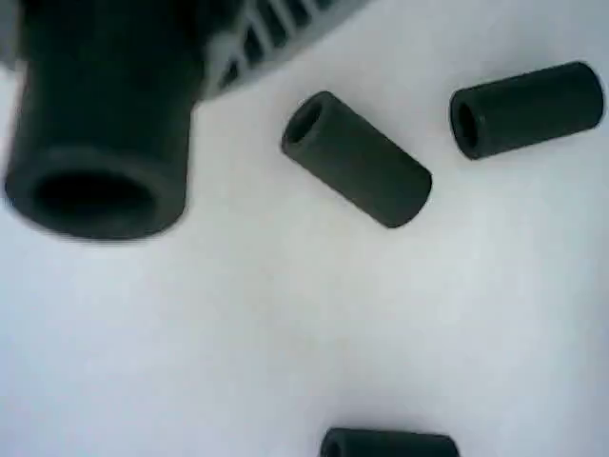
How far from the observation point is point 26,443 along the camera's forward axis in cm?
23.1

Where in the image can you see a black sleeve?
(96, 133)
